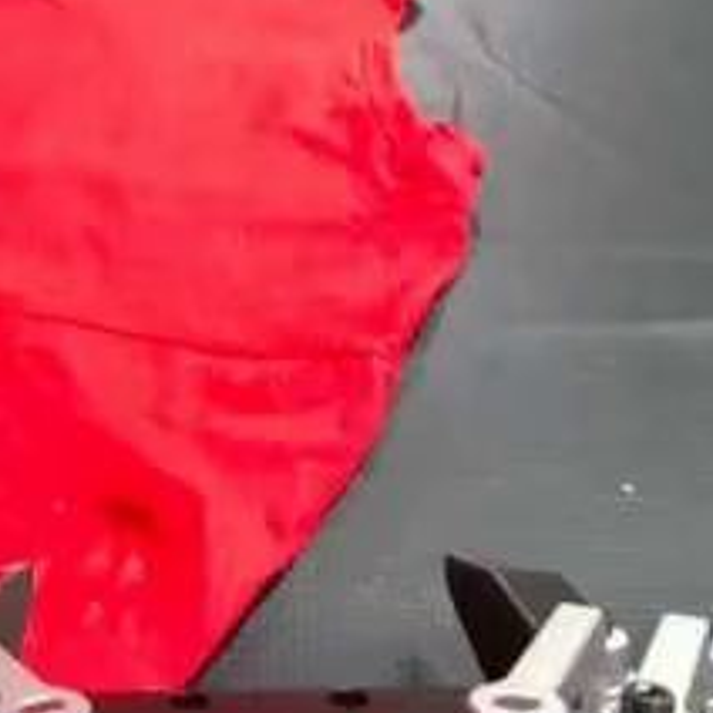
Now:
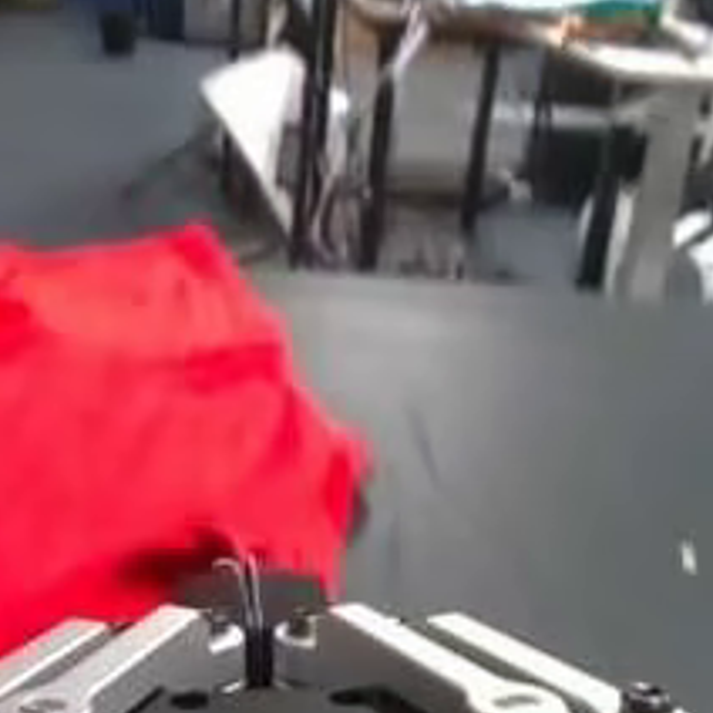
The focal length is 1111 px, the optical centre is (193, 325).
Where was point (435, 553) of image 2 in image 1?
[499, 116]
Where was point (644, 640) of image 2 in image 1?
[690, 174]
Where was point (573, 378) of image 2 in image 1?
out of view
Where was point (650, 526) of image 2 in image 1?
[698, 89]
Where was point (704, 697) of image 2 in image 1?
out of view
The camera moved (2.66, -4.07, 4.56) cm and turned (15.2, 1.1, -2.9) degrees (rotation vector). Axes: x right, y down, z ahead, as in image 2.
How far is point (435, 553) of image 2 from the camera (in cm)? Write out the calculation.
Same point in image 1: (499, 116)
Lens distortion: small
Without the rotation = (499, 116) rotated by (-15.2, -1.1, 2.9) degrees = (475, 428)
Parallax in y = 428 − 553 = -125 px
Pixels from centre = 428 − 325 = 103 px
Depth = (focal length × move down − pixels from centre × move ahead) / parallax = (1111 × (-4.07) − 103 × 4.56) / (-125) = (-4521.77 − 469.68) / (-125) = -4991.45 / (-125) = 39.9 cm
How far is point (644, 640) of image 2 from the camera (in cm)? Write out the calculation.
Same point in image 1: (690, 174)
Lens distortion: small
Without the rotation = (690, 174) rotated by (-15.2, -1.1, 2.9) degrees = (665, 495)
Parallax in y = 495 − 640 = -145 px
Pixels from centre = 495 − 325 = 170 px
Depth = (focal length × move down − pixels from centre × move ahead) / parallax = (1111 × (-4.07) − 170 × 4.56) / (-145) = (-4521.77 − 775.2) / (-145) = -5296.97 / (-145) = 36.5 cm
